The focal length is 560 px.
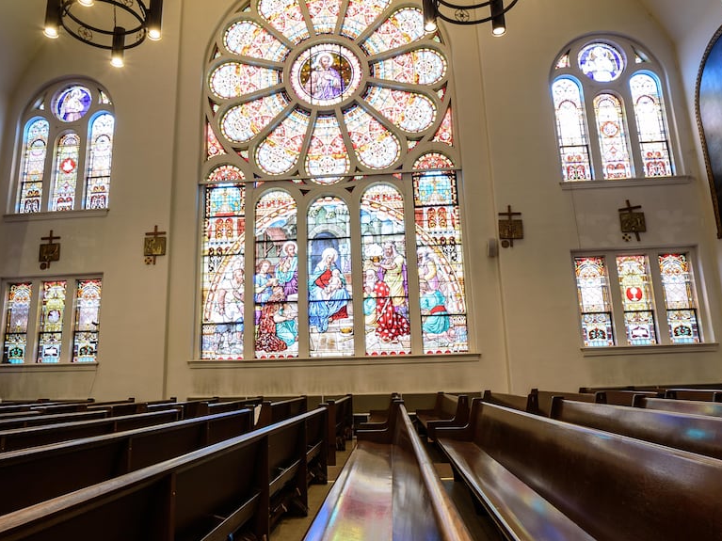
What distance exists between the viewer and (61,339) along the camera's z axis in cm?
886

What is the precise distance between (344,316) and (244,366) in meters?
1.72

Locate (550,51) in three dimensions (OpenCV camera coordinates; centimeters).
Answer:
(309, -363, 909)

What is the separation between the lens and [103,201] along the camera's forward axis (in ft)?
30.6

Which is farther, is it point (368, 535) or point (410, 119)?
point (410, 119)

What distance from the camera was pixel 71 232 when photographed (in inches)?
356

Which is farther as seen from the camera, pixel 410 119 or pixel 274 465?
pixel 410 119

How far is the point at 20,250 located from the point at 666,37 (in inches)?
443

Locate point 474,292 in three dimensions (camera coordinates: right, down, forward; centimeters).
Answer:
(170, 30, 849)

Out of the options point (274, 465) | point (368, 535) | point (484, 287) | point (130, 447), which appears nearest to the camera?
point (368, 535)

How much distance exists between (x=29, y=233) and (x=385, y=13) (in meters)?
7.18

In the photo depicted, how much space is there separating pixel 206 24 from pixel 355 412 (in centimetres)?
706

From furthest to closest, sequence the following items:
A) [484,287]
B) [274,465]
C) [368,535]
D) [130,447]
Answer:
[484,287]
[274,465]
[130,447]
[368,535]

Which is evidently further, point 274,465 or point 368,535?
point 274,465

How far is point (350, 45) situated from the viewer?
9519 millimetres

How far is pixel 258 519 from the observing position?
2474 millimetres

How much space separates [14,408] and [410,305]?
17.5ft

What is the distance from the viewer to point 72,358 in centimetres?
870

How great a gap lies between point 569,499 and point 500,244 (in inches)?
275

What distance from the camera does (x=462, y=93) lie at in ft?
30.0

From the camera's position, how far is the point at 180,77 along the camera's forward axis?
30.5 feet

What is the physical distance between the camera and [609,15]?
915 centimetres

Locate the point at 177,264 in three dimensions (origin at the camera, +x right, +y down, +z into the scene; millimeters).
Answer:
(-2959, -113, 8795)
